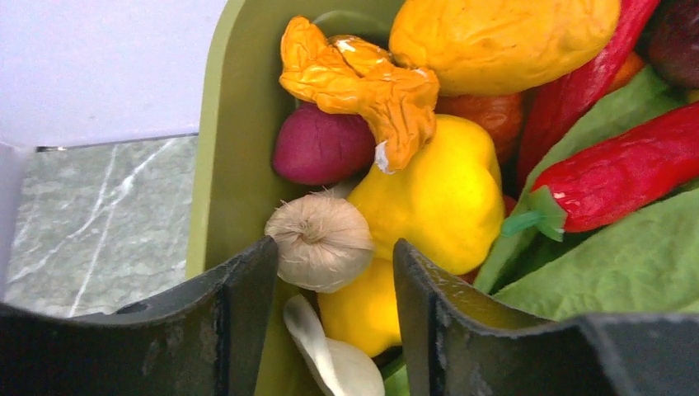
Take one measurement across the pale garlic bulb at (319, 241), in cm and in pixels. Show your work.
Real size: about 4.3 cm
Edge pixels: (305, 196), (336, 291)
Apparent size = sqrt((336 - 305)^2 + (291 - 196)^2) = 100 px
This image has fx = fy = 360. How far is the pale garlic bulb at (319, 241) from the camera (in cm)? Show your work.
Depth = focal length * real size / apparent size = 360 * 4.3 / 100 = 15.5 cm
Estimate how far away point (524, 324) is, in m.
0.063
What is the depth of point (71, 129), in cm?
36.1
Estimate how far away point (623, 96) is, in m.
0.160
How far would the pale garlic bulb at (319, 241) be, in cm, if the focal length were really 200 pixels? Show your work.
Depth = focal length * real size / apparent size = 200 * 4.3 / 100 = 8.6 cm
